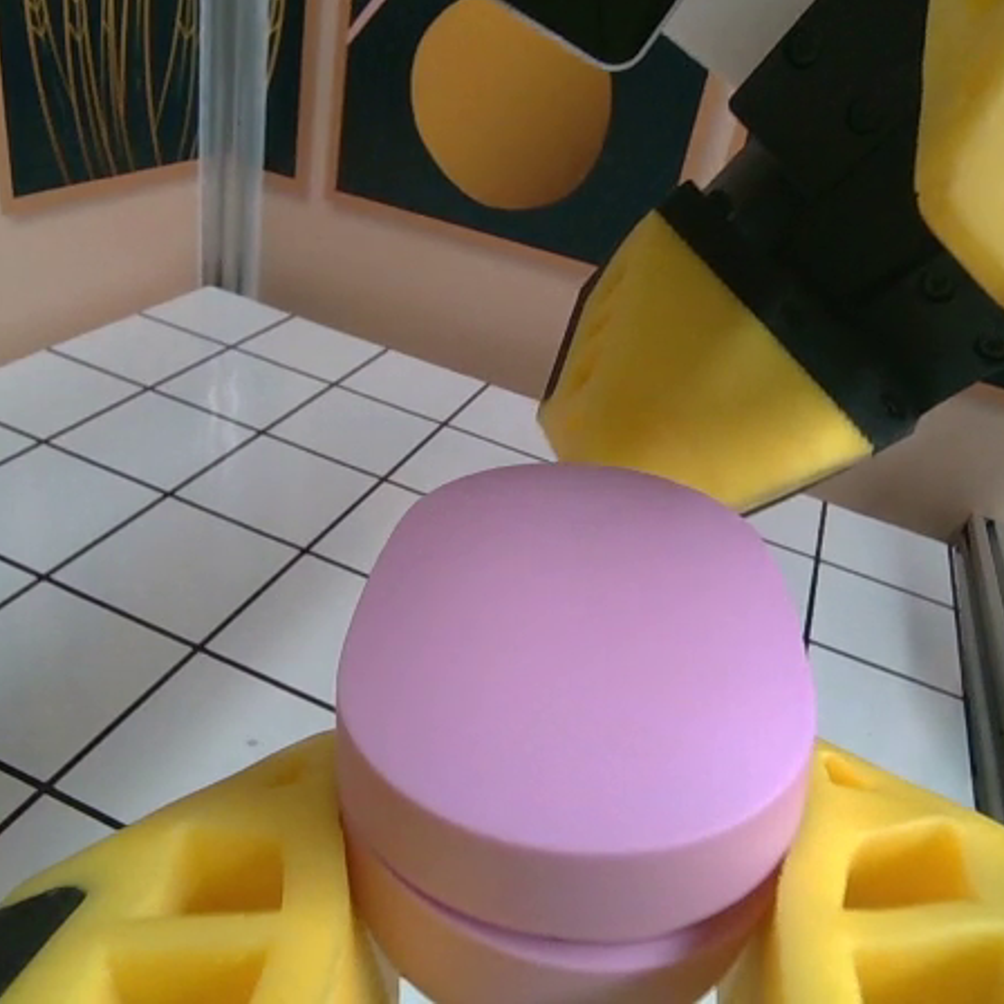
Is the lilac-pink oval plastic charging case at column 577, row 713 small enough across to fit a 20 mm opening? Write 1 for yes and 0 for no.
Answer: 0
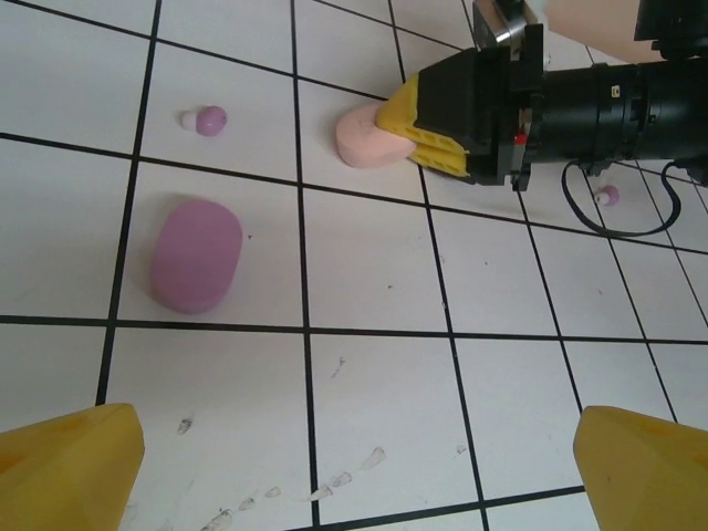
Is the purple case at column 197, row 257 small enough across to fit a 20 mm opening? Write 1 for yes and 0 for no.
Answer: 0
